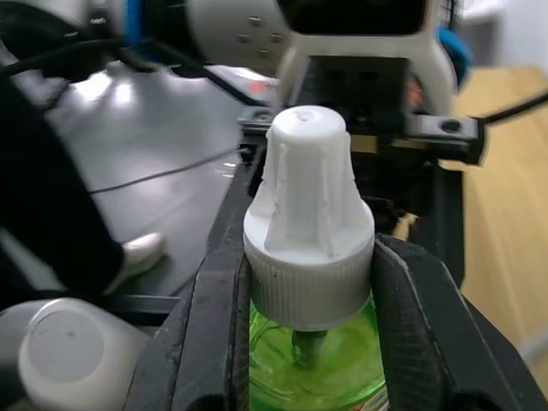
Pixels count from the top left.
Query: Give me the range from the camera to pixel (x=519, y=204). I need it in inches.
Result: 15.8 in
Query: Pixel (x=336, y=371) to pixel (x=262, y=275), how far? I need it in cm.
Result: 3.3 cm
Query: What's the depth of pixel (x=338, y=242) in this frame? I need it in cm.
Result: 8.5 cm
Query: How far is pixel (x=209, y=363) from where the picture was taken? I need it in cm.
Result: 6.3 cm
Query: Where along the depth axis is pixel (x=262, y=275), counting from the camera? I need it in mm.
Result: 89 mm
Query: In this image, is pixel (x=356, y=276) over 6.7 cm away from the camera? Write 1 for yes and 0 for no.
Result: 1
